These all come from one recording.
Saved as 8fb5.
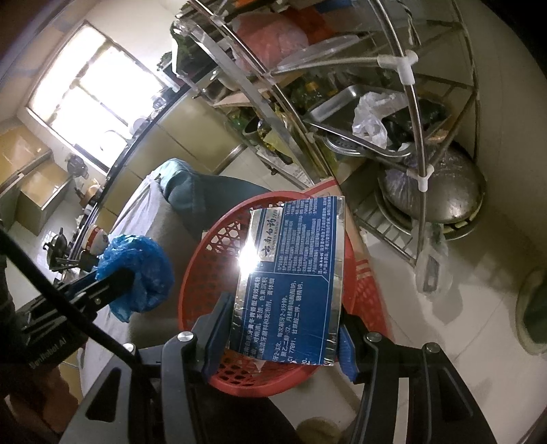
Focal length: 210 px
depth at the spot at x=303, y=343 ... 8.9 cm
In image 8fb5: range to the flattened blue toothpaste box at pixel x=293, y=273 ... 10.4 cm
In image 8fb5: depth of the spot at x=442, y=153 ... 24.8 cm
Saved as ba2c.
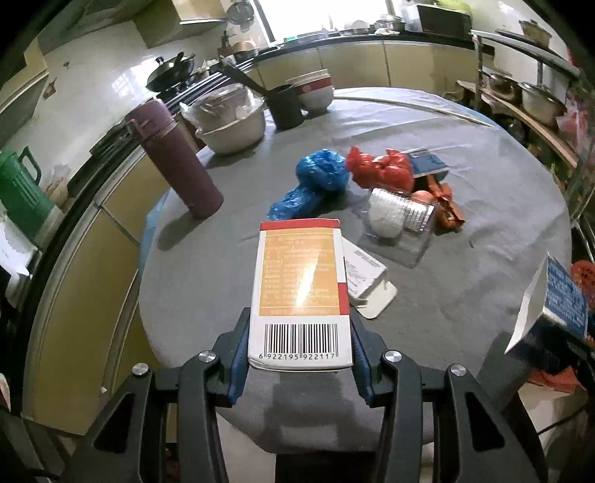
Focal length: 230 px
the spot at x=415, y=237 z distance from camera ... 23.9 cm
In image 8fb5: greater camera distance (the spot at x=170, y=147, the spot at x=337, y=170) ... the spot at x=170, y=147
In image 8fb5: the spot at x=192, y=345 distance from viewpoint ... 7.3 cm
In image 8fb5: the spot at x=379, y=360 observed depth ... 6.1 cm
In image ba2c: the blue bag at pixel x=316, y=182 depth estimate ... 27.5 cm
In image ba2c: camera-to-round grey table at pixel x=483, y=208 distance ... 22.9 cm
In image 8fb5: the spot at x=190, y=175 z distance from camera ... 40.7 cm
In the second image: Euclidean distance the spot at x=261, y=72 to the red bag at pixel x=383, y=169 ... 153.4 cm
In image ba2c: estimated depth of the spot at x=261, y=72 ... 117.7 cm
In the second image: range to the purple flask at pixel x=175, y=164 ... 28.6 cm
